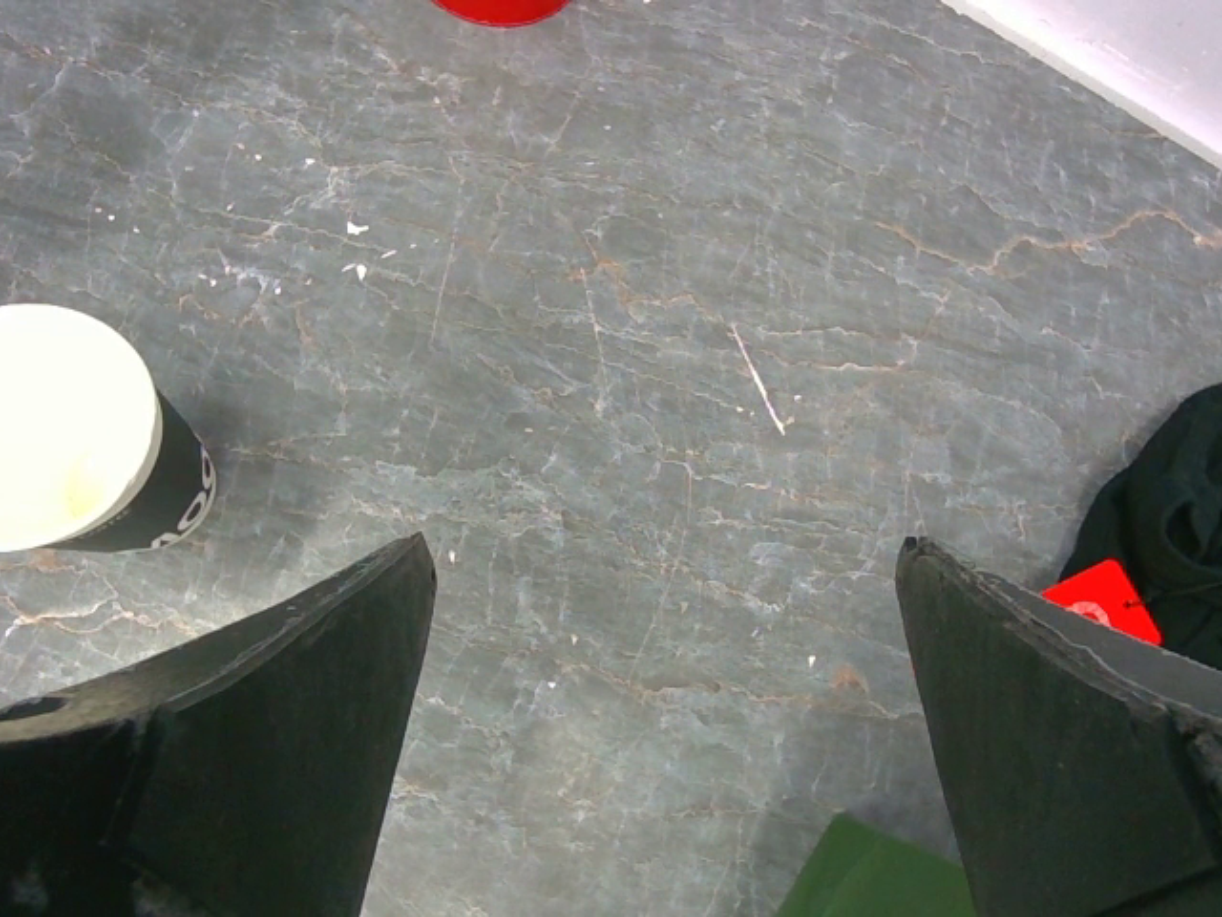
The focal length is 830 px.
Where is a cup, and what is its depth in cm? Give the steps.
Pixel: (31, 447)
Edge pixels: (42, 304), (42, 545)
Apparent span = 545 - 304 = 241 px
Physical span ≈ 8.7 cm
Distance from the camera = focal length * physical span / apparent span = 830 * 8.7 / 241 = 30.0 cm
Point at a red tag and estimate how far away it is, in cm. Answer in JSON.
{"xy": [1095, 593], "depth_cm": 43.5}
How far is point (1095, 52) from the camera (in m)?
0.556
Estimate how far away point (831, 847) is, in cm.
39.3
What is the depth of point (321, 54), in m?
0.459
